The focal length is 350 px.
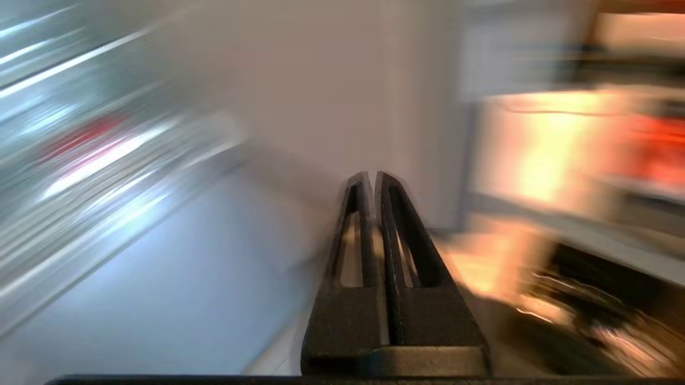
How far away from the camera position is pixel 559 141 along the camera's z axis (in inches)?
18.97

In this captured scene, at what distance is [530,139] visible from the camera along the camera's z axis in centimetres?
49.8

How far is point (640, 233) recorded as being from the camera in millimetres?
365

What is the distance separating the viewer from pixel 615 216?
15.06 inches
